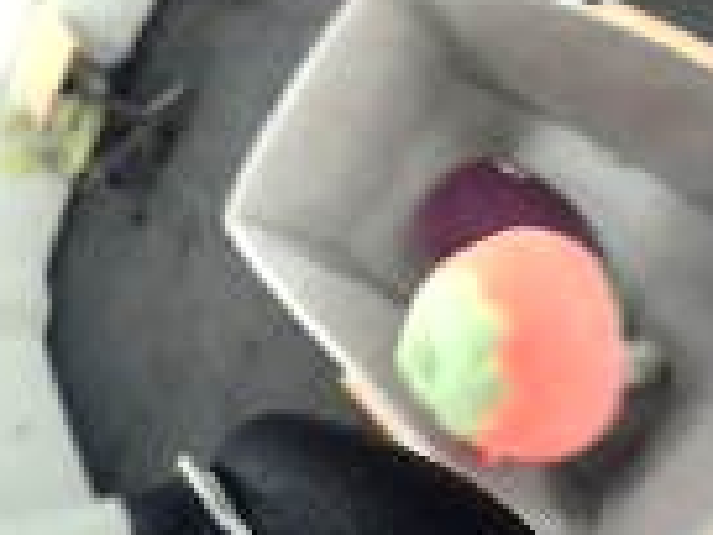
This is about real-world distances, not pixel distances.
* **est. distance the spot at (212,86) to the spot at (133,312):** 122 cm
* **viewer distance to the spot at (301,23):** 149 cm
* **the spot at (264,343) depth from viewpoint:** 146 cm
